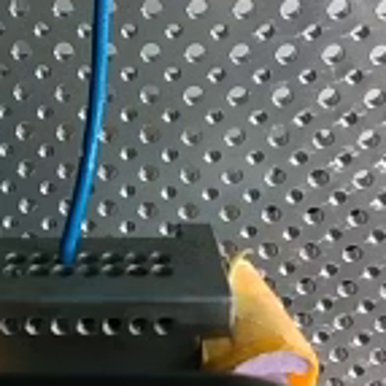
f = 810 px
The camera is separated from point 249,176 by 39.7 cm.
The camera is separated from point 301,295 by 42.7 cm.
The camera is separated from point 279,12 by 36.3 cm.
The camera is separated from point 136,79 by 37.5 cm.
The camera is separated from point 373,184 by 40.1 cm.
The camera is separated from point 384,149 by 39.3 cm.
